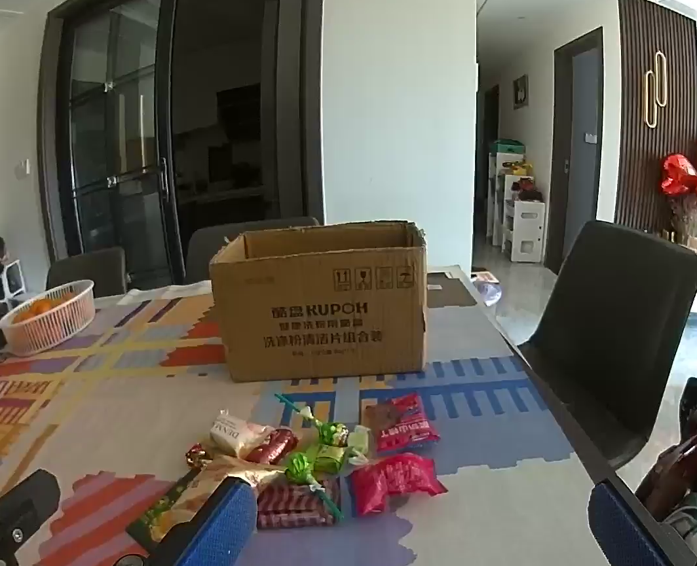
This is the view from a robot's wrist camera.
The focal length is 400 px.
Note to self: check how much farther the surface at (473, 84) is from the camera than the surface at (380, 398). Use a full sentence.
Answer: Measured from the camera, the surface at (473, 84) sits behind the surface at (380, 398) by 100.3 centimetres.
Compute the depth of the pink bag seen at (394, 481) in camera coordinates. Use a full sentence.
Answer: The estimated depth of the pink bag seen at (394, 481) from the camera is 26.2 centimetres.
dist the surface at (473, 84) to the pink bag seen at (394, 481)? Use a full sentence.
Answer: The actual distance between the surface at (473, 84) and the pink bag seen at (394, 481) is close to 155.1 centimetres.
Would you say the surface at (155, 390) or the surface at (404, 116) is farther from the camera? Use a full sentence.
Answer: Checking the surface at (155, 390) against the surface at (404, 116), the farther from the camera turns out to be the surface at (404, 116).
